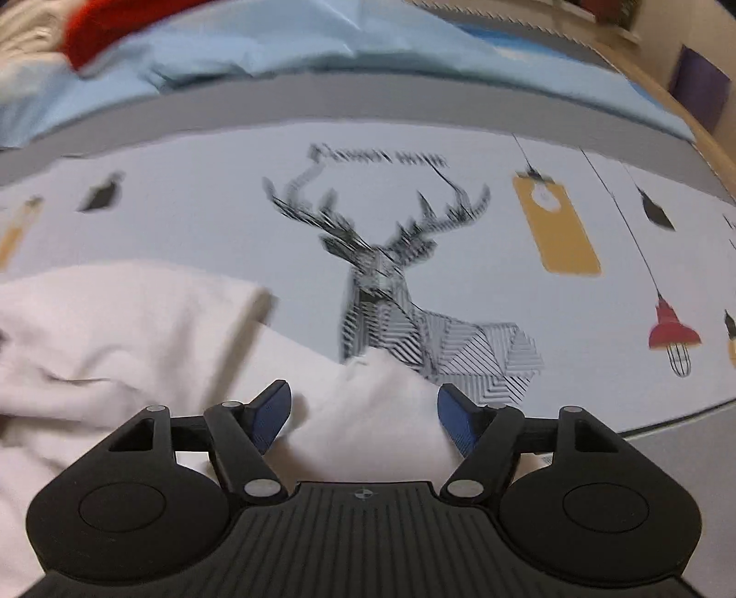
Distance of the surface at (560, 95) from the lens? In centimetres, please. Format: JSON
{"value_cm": 40.1}
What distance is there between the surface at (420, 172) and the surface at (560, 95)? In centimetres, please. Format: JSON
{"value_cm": 35.7}
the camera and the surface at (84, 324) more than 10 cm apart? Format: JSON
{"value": true}
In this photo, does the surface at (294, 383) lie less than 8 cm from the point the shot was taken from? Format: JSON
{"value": false}
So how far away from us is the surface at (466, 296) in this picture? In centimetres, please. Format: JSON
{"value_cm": 21.9}
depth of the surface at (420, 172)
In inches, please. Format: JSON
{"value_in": 11.1}
